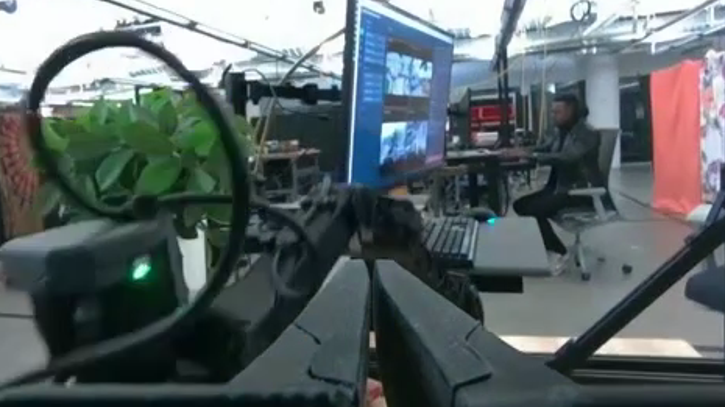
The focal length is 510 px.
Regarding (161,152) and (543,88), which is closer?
(161,152)

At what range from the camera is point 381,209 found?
0.456m

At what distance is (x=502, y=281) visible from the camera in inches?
44.81

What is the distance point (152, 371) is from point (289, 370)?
20.2cm

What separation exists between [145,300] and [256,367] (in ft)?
0.633

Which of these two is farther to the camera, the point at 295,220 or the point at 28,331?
the point at 28,331

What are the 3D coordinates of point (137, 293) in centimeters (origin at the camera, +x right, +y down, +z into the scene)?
(-10.4, 4.2, 22.7)

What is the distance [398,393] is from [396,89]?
1.175m

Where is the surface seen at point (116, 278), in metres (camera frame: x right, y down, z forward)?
(-0.109, 0.033, 0.216)

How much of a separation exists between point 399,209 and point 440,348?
0.401 metres

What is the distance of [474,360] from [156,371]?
0.214 metres

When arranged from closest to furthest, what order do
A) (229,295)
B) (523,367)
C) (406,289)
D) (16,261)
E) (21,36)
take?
(523,367)
(406,289)
(16,261)
(229,295)
(21,36)

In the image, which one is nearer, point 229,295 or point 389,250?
point 229,295

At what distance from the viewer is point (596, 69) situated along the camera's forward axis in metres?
5.048

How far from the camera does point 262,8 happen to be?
4.893m

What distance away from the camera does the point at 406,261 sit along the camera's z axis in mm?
485

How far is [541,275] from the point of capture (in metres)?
1.150

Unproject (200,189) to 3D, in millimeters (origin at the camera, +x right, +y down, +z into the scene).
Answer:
(-143, -12, 433)

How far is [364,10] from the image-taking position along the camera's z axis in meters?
1.028

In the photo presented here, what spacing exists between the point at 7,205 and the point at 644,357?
5.636 metres

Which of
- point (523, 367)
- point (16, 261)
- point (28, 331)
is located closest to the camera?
point (523, 367)

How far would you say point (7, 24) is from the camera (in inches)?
184.61

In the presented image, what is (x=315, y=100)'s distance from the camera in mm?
1366
